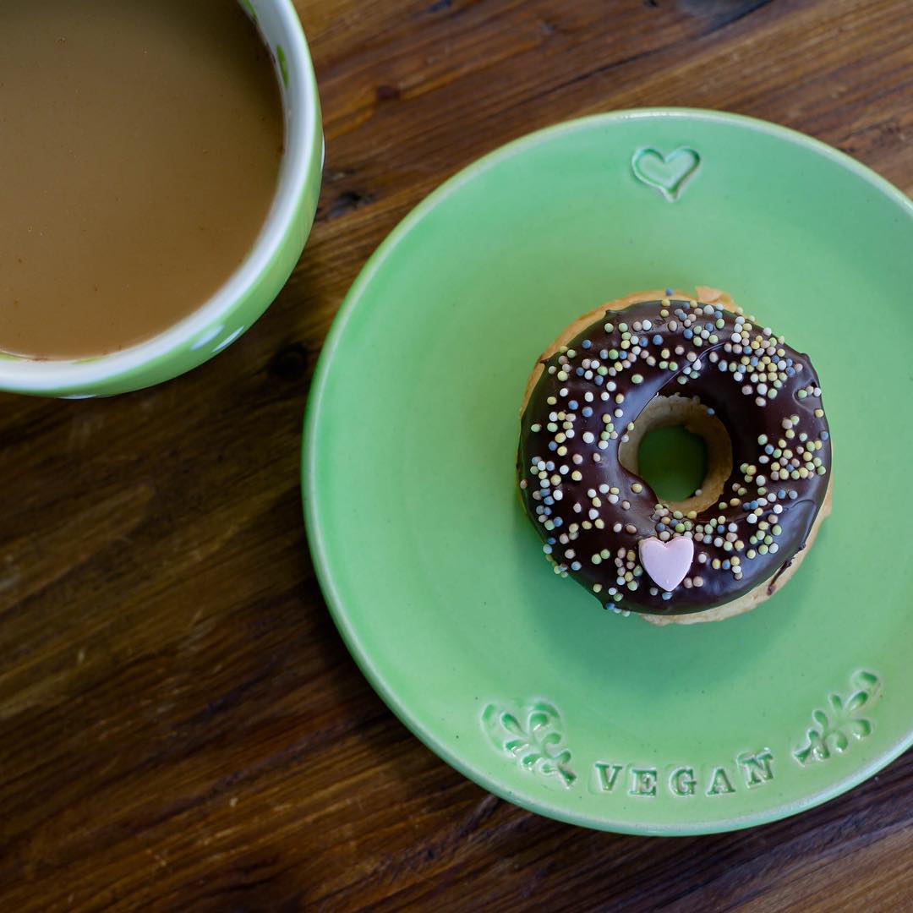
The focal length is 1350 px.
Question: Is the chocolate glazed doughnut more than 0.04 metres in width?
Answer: yes

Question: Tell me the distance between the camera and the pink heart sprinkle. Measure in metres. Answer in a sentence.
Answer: Measured from the camera, the pink heart sprinkle is 0.325 metres away.

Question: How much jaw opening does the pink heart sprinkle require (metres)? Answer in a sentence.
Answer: To grasp the pink heart sprinkle, the gripper must open about 0.013 metres.

